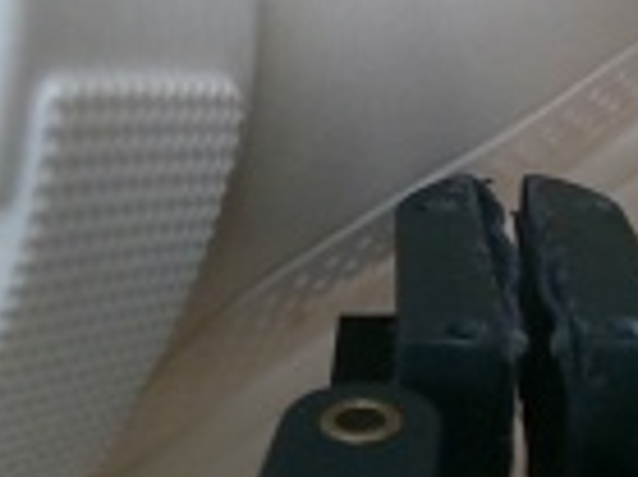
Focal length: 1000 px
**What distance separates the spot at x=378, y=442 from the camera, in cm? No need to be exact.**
7 cm.

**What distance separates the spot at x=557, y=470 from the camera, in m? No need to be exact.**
0.08 m.

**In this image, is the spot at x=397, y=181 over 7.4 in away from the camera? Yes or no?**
No.

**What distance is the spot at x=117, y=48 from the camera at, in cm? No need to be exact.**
7 cm.

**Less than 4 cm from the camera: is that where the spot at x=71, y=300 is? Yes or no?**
No.

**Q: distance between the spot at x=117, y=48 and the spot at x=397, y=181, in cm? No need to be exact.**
3 cm.

